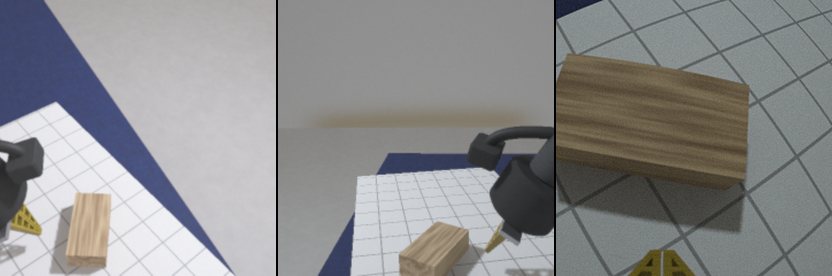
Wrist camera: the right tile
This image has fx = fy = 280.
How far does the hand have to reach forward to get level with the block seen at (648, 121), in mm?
Around 29 mm.

